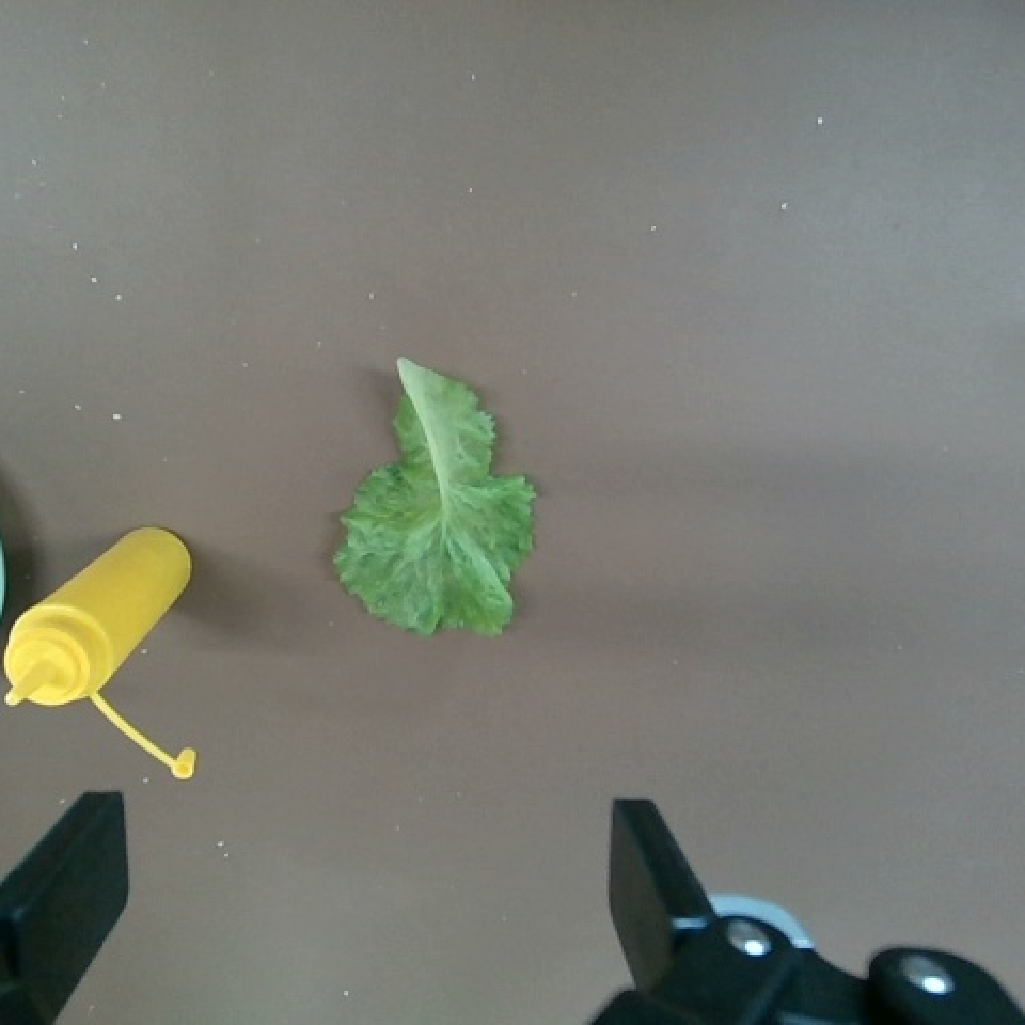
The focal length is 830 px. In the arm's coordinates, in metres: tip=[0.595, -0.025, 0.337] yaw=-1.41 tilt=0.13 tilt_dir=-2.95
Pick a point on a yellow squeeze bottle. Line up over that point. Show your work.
Yellow squeeze bottle: pixel (67, 645)
Spot straight below the gripper: (403, 483)
Error right in the image ~ -0.145 m
Error up in the image ~ -0.041 m
Image right, in the arm's axes = (cos(yaw), sin(yaw)) = (cos(-1.41), sin(-1.41)) = (0.160, -0.987)
Image up, in the arm's axes = (-sin(yaw), cos(yaw)) = (0.987, 0.160)
Move = error right * image right + error up * image up = -0.145 * (0.160, -0.987) + (-0.041) * (0.987, 0.160) = (-0.064, 0.137) m
Target = tip + move = (0.595, -0.025) + (-0.064, 0.137) = (0.531, 0.112) m
Length of the move = sqrt((-0.064)**2 + 0.137**2) = 0.151 m
Lined up to begin with (within 0.02 m)? 0.151 >= 0.02, so no
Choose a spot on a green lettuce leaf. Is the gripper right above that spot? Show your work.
Green lettuce leaf: pixel (436, 528)
Spot straight below the gripper: (403, 483)
Error right in the image ~ 0.018 m
Error up in the image ~ -0.024 m
Image right, in the arm's axes = (cos(yaw), sin(yaw)) = (cos(-1.41), sin(-1.41)) = (0.160, -0.987)
Image up, in the arm's axes = (-sin(yaw), cos(yaw)) = (0.987, 0.160)
Move = error right * image right + error up * image up = 0.018 * (0.160, -0.987) + (-0.024) * (0.987, 0.160) = (-0.021, -0.022) m
Target = tip + move = (0.595, -0.025) + (-0.021, -0.022) = (0.574, -0.047) m
Length of the move = sqrt((-0.021)**2 + (-0.022)**2) = 0.030 m
Lined up (within 0.02 m)? 0.030 >= 0.02, so no
